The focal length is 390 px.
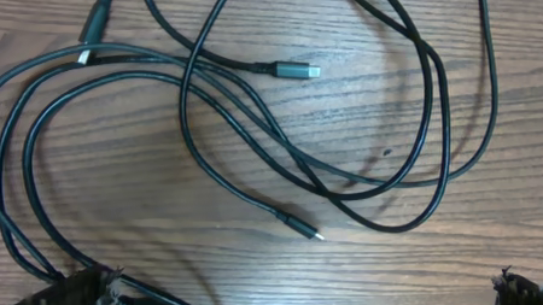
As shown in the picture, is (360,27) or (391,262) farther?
(391,262)

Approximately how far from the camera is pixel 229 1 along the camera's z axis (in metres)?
0.259

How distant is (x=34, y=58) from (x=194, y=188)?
128mm

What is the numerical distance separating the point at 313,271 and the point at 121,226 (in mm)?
137

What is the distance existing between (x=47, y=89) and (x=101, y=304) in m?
0.211

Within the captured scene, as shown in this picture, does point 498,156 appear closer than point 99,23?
No

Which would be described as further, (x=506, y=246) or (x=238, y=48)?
(x=506, y=246)

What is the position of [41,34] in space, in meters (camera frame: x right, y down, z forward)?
(-0.143, -0.074, 0.259)

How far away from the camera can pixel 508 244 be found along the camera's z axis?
0.287 meters

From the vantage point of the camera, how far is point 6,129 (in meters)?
0.262

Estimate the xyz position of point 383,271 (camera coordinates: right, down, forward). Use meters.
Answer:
(0.084, 0.089, 0.286)

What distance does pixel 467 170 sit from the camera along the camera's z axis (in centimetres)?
25.2

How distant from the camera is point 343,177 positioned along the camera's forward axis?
0.867ft

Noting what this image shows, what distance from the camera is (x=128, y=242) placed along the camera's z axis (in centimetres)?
27.8

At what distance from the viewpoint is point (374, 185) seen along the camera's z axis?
276 mm

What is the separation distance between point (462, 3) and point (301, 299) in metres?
0.243

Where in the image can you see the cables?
[284,116]

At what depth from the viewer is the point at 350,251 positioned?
0.930 feet
